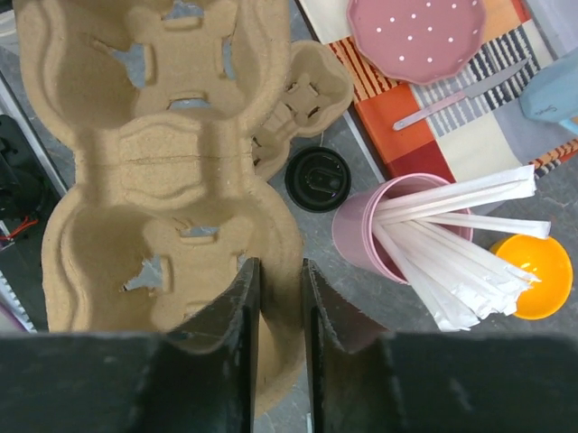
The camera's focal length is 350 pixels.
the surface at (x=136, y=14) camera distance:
0.164 metres.
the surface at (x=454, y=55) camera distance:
0.494 metres.
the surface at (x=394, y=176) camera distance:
0.484 metres.
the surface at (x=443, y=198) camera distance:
0.343 metres.
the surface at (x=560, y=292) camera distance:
0.453 metres.
